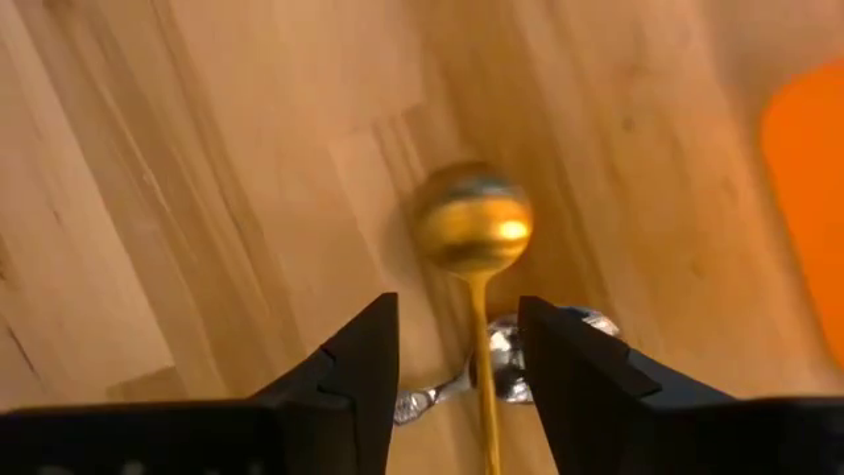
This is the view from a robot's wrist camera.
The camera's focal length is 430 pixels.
<question>By how much, and which way, is the silver spoon bowl seen at column 508, row 356 off to the side of the gripper? (in meters) Roughly is fine. Tell me briefly.</question>
<answer>Just about 0.02 m right.</answer>
<question>From the wrist camera's point of view, how high or low is the gold spoon seen at column 471, row 227 relative to the gripper's aim? (in meters) Roughly is fine. Tell me briefly.</question>
<answer>Should be 0.01 m up.</answer>
<question>Give me the depth of the gold spoon seen at column 471, row 227. (in meters) Roughly is fine. Answer in a sentence.</question>
<answer>It's roughly 0.14 m from the lens.</answer>
<question>what is distance of the silver spoon bowl seen at column 508, row 356 to the camera
(in meters) Roughly is fine. Answer in a sentence.</question>
<answer>I'd estimate 0.15 m.</answer>
